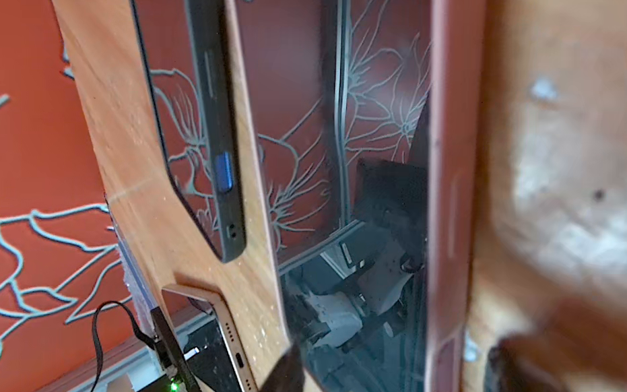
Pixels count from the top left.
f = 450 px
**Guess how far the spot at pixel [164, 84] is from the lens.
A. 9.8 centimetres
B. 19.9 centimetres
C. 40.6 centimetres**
B

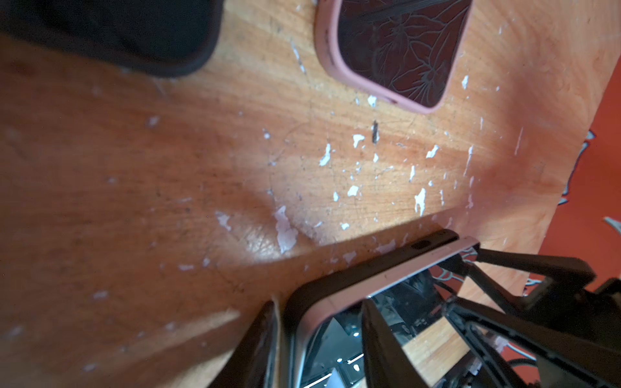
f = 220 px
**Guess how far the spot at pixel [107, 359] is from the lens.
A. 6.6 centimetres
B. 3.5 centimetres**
A

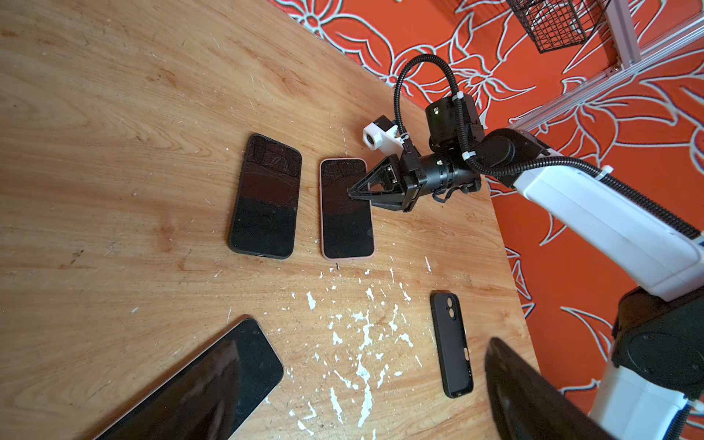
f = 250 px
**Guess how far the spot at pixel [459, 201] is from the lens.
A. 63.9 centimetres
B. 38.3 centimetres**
A

